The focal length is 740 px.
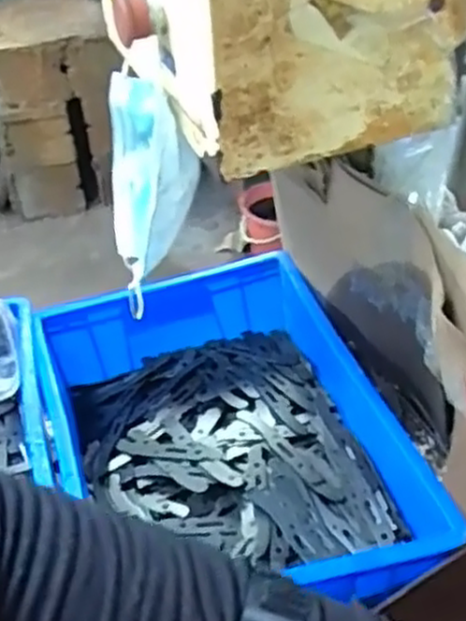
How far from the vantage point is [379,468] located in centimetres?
70.3

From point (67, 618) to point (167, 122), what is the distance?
37.3 centimetres

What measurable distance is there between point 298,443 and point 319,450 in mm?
24

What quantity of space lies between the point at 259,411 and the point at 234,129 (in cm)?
38.7

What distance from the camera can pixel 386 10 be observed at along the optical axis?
0.47 m

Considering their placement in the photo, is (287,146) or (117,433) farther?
(117,433)

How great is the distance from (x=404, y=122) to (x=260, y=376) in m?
0.40

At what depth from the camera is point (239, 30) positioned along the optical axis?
0.45 metres

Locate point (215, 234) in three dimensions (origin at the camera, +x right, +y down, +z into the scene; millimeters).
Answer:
(-52, -250, 2391)

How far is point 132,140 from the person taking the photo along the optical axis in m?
0.63

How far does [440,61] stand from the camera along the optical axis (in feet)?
1.69

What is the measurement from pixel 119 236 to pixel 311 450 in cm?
28.4

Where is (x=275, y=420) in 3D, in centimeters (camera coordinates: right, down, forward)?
(4.6, 11.4, 78.3)

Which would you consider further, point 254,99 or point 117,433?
point 117,433

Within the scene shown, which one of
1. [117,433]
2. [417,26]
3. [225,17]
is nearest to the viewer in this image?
[225,17]

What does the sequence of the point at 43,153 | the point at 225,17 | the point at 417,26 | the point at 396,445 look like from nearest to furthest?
1. the point at 225,17
2. the point at 417,26
3. the point at 396,445
4. the point at 43,153

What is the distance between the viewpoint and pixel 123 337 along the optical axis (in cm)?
87.2

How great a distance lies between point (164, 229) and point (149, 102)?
0.10 meters

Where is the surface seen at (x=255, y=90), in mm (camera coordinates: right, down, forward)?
(15, -142, 467)

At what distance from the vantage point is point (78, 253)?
214.3 cm

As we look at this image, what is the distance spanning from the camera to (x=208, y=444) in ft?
2.52

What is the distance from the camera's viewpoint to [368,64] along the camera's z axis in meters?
0.50
